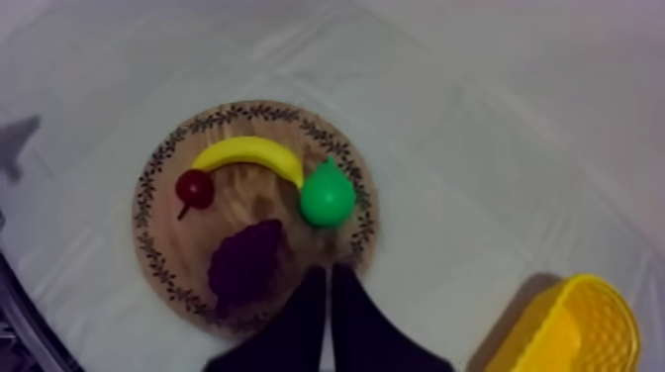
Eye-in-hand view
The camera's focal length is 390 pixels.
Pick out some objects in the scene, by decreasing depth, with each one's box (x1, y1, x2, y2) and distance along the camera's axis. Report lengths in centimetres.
- yellow toy banana: [191, 137, 304, 189], 45.1 cm
- yellow plastic basket: [486, 274, 640, 372], 44.8 cm
- round wooden plate: [133, 101, 378, 337], 41.9 cm
- green toy pear: [300, 156, 356, 228], 41.7 cm
- red toy cherry: [175, 169, 215, 220], 41.6 cm
- purple toy grapes: [208, 220, 282, 319], 38.1 cm

